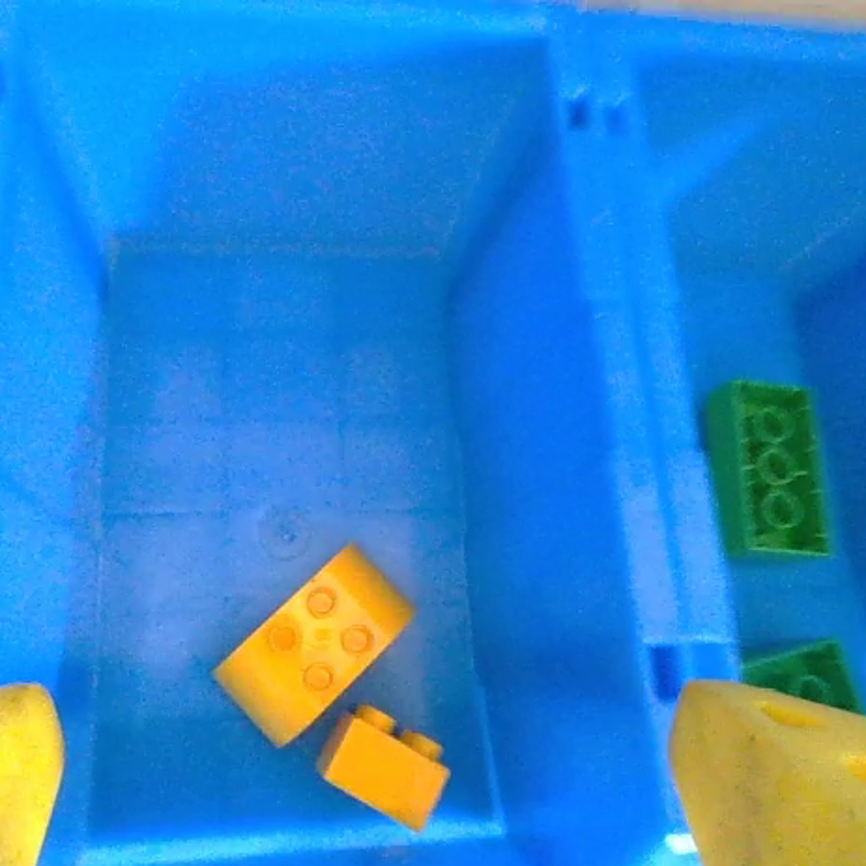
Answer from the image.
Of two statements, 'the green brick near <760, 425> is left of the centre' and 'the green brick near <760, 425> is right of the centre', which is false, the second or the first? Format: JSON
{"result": "the first"}

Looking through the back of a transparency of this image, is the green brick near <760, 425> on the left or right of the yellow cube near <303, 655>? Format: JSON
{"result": "left"}

